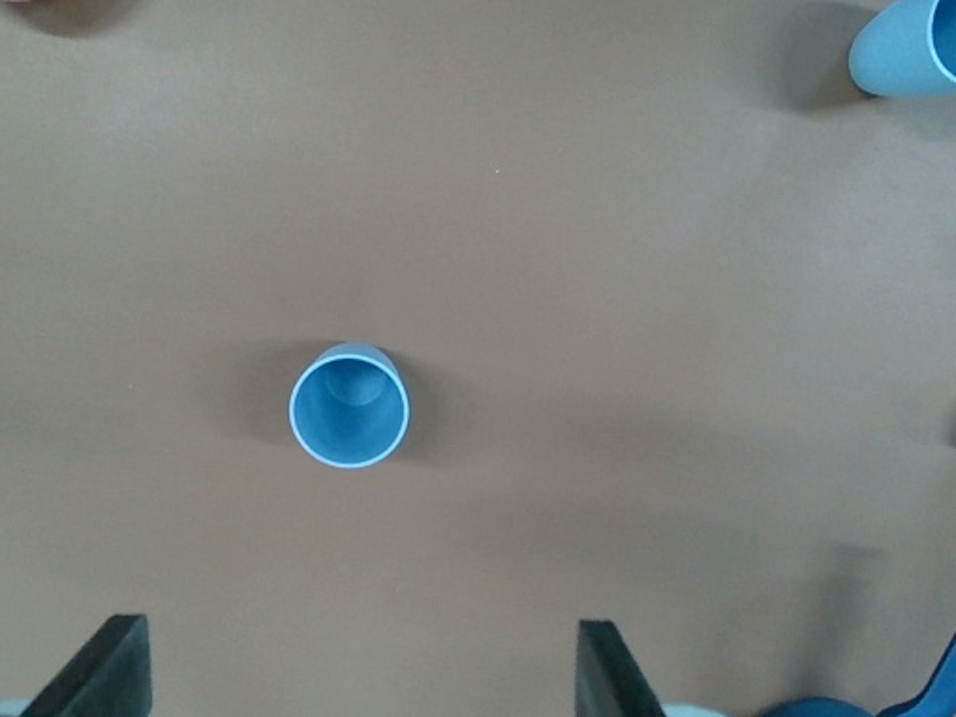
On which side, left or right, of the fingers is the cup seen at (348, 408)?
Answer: left
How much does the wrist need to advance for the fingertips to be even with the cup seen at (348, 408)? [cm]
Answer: 41.8
